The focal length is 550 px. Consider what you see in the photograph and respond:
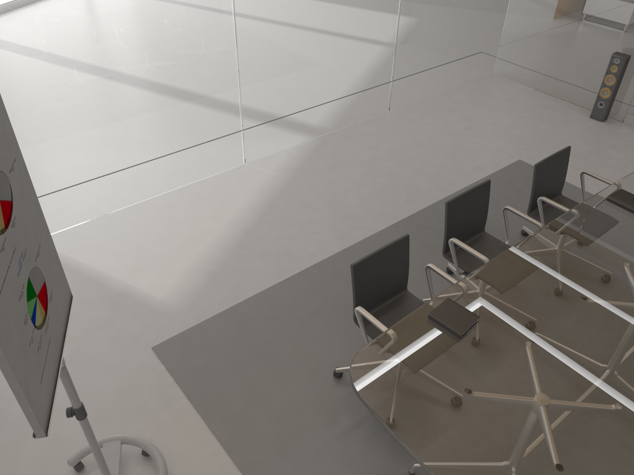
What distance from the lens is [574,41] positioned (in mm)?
6014

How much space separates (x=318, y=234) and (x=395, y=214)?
0.70 metres

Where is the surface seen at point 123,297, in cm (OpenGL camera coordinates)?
(-131, -40, -372)

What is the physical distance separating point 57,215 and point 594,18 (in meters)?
5.57

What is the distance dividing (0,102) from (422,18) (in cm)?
481

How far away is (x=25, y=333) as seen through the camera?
1692 millimetres

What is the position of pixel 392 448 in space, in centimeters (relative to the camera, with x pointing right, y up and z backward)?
(40, -110, -287)

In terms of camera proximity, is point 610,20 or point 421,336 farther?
point 610,20

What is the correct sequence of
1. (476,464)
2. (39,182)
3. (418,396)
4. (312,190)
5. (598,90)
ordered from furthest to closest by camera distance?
(598,90), (312,190), (39,182), (418,396), (476,464)

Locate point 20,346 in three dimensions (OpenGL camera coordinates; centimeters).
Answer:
(-89, -33, -164)

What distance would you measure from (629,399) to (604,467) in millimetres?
380

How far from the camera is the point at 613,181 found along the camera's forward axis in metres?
5.00

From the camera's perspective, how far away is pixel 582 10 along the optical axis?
5.83m

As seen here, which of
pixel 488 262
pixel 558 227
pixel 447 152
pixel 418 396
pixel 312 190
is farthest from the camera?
pixel 447 152

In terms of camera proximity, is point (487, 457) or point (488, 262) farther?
point (488, 262)

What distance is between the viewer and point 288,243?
4201 mm

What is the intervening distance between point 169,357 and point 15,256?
1756 millimetres

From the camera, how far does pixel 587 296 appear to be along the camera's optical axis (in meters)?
2.76

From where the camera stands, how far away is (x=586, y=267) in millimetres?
2939

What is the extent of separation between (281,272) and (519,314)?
5.87ft

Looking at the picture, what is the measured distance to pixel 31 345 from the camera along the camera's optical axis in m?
1.74

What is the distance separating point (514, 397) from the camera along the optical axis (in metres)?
2.28

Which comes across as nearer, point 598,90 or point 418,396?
point 418,396
